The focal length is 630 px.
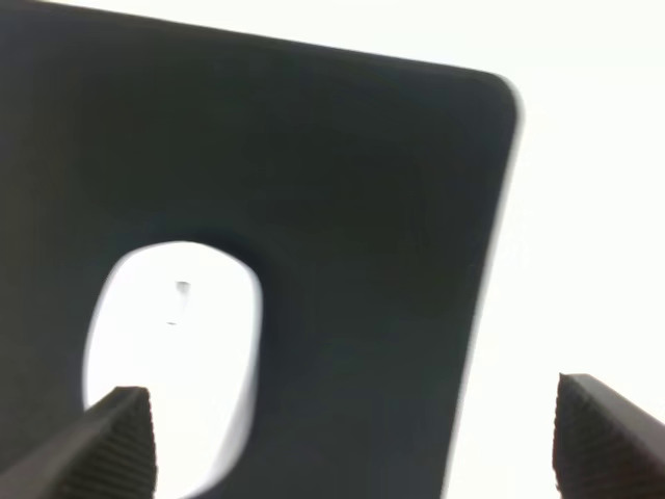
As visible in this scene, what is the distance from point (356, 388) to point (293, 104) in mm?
124

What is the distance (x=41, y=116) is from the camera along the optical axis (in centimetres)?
26.4

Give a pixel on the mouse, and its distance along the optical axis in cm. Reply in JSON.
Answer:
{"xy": [171, 355], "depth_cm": 26.3}

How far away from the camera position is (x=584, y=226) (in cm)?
27.0

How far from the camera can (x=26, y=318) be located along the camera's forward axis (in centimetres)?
27.1

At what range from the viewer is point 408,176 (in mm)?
270

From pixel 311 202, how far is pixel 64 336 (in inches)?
4.70

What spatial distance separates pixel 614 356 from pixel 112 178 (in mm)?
226

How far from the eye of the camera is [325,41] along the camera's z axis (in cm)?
26.5

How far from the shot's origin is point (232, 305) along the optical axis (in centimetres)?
26.3

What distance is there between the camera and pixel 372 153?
0.268 m

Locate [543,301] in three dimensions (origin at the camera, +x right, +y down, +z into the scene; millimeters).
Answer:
(89, 22, 271)

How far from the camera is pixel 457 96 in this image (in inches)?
10.59

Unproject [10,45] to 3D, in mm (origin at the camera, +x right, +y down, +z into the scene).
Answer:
(-134, -85, 263)

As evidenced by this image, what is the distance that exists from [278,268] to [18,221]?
110 mm
